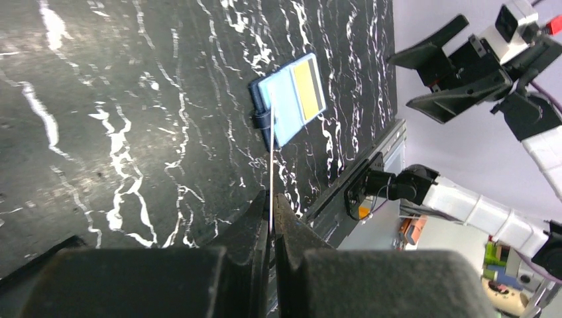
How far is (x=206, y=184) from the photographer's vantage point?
1.106 ft

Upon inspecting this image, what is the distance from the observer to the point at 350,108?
0.592 m

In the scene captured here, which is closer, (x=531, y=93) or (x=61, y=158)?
(x=61, y=158)

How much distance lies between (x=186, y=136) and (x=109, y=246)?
12.9cm

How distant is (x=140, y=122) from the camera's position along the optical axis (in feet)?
0.881

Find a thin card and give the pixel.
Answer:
[272,152]

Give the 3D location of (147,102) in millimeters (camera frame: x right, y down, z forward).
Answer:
(-122, -57, 271)

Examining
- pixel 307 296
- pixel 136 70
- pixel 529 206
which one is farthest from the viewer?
pixel 529 206

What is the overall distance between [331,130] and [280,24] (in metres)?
0.219

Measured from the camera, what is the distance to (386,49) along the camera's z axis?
0.696 m

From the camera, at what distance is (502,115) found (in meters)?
0.695

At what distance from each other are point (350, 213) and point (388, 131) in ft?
0.901

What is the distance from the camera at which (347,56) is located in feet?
1.815

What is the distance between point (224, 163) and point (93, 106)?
0.511 feet

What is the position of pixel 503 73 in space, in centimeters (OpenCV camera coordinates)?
(31.9, -12.4, 39.6)

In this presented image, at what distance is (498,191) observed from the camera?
78.4cm

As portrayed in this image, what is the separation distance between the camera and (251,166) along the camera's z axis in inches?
15.37

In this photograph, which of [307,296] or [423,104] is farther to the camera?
[423,104]
